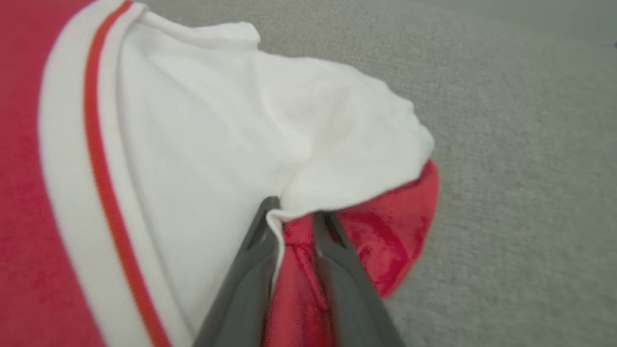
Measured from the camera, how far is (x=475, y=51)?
167mm

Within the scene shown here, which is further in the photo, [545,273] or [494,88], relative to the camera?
[494,88]

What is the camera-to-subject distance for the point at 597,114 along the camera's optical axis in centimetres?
14.0

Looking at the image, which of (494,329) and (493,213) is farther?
(493,213)

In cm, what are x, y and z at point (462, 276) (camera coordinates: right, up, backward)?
(4.6, -3.1, -8.7)

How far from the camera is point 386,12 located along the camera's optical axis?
0.19 m

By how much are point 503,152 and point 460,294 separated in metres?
0.07

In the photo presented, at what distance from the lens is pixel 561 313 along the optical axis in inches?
3.24

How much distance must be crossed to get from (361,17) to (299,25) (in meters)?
0.04

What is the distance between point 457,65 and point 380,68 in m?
0.04

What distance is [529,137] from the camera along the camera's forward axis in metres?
0.12

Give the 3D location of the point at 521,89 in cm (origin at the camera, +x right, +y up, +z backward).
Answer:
(10.6, 4.2, -14.7)

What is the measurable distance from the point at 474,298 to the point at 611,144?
0.359 feet

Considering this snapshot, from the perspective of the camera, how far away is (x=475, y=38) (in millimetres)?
178

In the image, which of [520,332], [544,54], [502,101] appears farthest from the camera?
[544,54]

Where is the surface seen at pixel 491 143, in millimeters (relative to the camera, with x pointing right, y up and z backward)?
(75, 12, -121)

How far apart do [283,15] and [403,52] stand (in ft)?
0.24

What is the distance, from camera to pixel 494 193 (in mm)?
106

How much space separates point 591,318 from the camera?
8.2cm

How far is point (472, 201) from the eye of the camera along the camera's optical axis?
4.06 inches

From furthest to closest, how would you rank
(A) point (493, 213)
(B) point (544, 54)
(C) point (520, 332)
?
1. (B) point (544, 54)
2. (A) point (493, 213)
3. (C) point (520, 332)

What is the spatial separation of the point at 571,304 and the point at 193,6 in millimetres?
229

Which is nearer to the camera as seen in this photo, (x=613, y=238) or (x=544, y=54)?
(x=613, y=238)
